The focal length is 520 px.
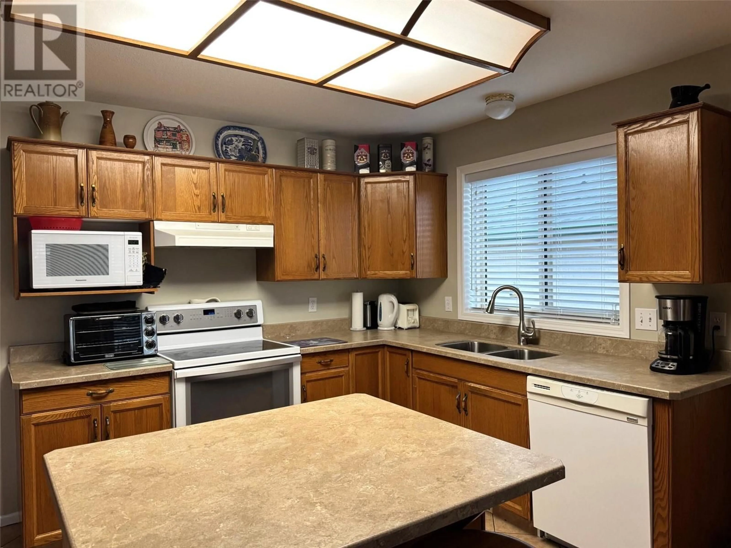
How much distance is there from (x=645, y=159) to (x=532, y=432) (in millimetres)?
1449

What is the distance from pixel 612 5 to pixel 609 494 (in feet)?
6.80

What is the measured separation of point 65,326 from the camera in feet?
9.55

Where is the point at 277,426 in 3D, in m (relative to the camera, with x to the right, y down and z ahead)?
(-0.28, 0.49, 1.68)

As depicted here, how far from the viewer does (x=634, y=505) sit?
2213 mm

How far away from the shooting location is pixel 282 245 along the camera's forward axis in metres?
3.62

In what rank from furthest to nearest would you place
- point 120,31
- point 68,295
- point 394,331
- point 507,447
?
point 394,331
point 68,295
point 120,31
point 507,447

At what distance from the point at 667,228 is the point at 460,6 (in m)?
1.42

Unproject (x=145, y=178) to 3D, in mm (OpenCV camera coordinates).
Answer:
(-1310, -569, 3078)

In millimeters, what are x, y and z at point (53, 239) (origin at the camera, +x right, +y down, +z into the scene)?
(-1648, -180, 2734)

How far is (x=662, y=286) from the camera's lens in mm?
2730

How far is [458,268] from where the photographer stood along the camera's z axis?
4.00m

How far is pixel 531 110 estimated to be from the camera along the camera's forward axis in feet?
11.2

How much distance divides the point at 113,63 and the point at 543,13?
6.64ft

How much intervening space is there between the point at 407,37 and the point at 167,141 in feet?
6.73

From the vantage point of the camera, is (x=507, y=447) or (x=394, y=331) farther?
(x=394, y=331)

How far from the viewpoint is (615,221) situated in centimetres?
296

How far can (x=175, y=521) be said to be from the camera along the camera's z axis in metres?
1.05

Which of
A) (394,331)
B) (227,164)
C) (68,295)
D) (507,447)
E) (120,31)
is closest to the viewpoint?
(507,447)

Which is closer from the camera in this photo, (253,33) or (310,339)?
(253,33)

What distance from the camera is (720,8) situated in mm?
2119

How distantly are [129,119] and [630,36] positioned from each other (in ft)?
9.41

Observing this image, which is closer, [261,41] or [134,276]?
[261,41]
